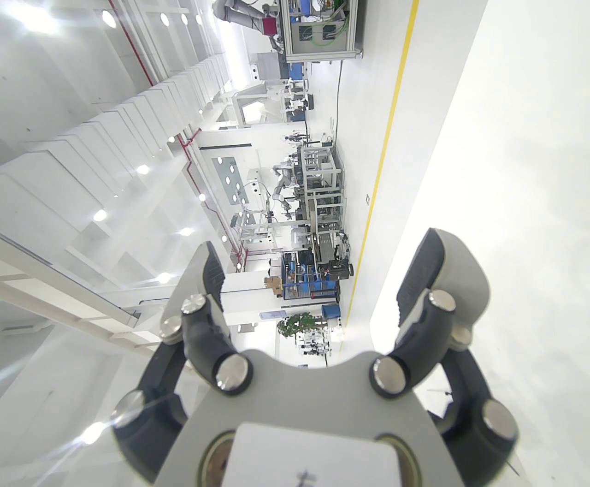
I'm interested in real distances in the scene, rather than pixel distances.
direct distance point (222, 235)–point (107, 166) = 4.72 meters.
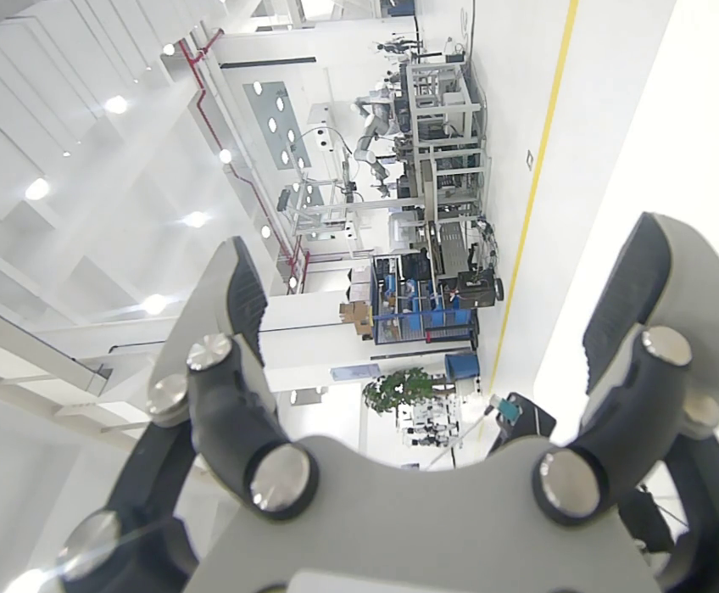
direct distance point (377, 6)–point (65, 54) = 4.78 meters.
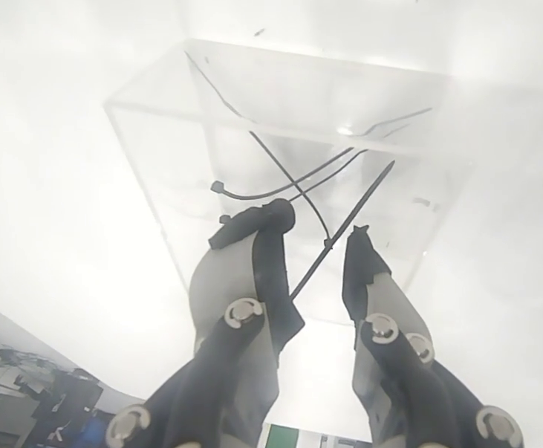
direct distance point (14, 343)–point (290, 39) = 3.83 meters.
